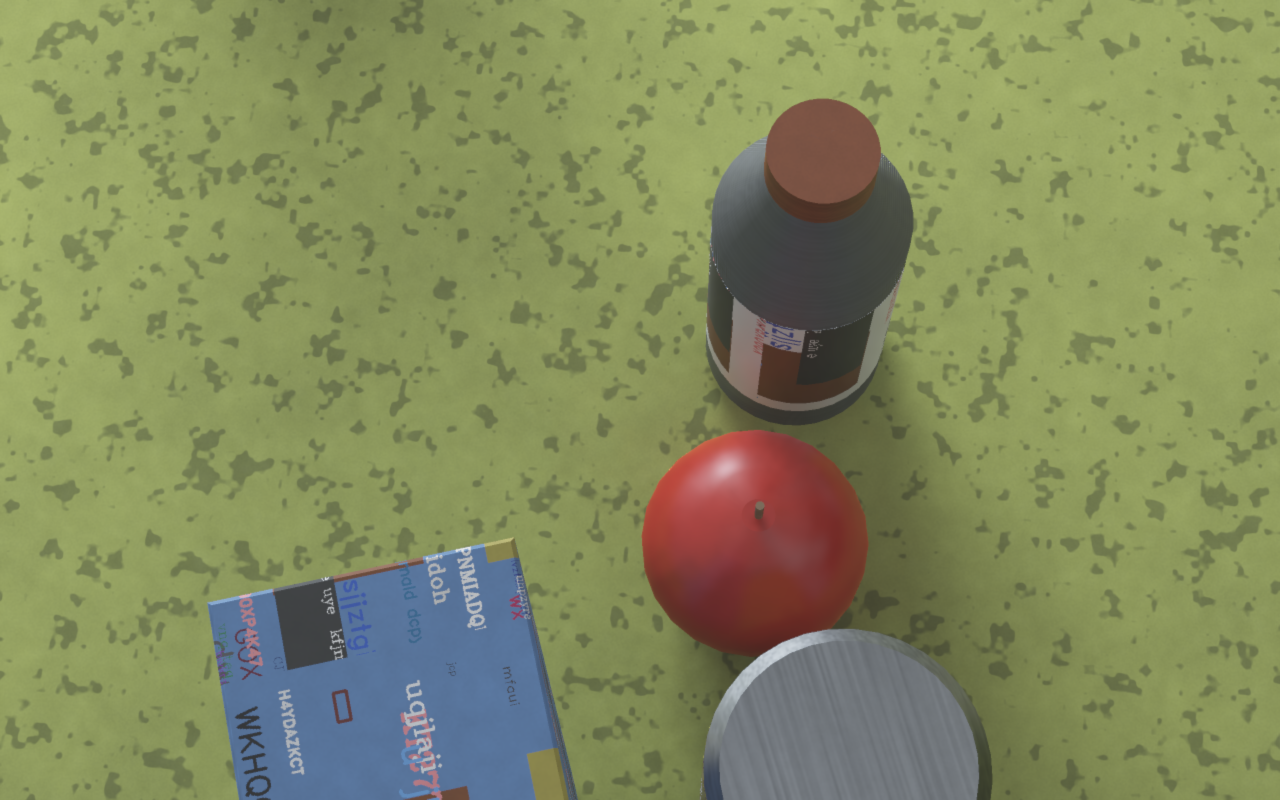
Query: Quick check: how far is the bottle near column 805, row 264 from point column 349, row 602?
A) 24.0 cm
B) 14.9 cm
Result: A
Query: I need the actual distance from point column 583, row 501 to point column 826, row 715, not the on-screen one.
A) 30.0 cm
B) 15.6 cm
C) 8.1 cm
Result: B
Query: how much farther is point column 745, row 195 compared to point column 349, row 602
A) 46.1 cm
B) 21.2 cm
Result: B
